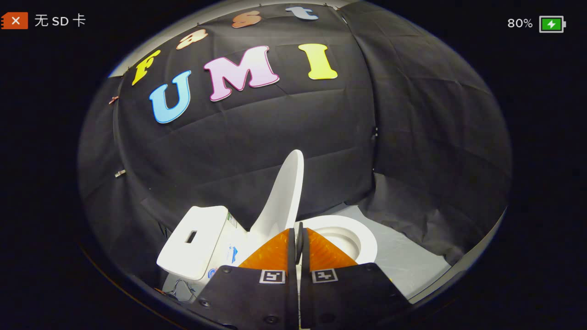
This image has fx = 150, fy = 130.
Q1. Checking: how far is pixel (171, 152) from my camera right now?
A1. 67.1 centimeters

Q2. Checking: how far is pixel (207, 249) from my camera right now?
A2. 27.8 centimeters

Q3. Checking: how far is pixel (380, 78) from my camera right now?
A3. 61.6 centimeters

Q4. Checking: how far is pixel (224, 169) from my camera right now?
A4. 80.8 centimeters

